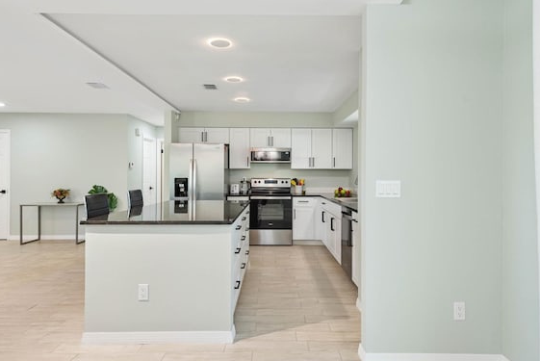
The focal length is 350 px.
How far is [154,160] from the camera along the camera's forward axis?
8129 millimetres

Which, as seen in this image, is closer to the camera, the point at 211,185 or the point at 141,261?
the point at 141,261

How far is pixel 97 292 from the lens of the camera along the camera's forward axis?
2.61 m

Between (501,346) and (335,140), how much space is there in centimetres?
456

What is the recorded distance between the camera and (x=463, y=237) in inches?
89.9

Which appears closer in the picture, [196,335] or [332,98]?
[196,335]

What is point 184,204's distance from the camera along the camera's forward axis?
148 inches

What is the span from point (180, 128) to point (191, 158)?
0.85m

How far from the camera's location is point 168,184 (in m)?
5.79

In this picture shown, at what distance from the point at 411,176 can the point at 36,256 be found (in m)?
5.50

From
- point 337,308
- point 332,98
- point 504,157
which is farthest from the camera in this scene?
point 332,98

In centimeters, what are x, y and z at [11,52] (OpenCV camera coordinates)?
(-246, -122, 331)

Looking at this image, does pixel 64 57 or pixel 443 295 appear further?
pixel 64 57

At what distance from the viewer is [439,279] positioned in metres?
2.29

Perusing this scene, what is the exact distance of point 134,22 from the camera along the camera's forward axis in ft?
8.81

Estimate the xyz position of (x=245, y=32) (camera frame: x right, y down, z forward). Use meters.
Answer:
(-0.20, -1.23, 2.86)

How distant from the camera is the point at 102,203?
3.58m

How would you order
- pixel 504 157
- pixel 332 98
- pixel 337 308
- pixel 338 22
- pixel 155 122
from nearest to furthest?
1. pixel 504 157
2. pixel 338 22
3. pixel 337 308
4. pixel 332 98
5. pixel 155 122

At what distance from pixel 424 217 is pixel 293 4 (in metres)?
1.64

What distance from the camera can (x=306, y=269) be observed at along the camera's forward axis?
462 cm

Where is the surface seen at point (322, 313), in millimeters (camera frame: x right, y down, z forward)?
(479, 1198, 3155)

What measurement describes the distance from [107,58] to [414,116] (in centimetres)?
299

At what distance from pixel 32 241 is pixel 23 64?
403cm
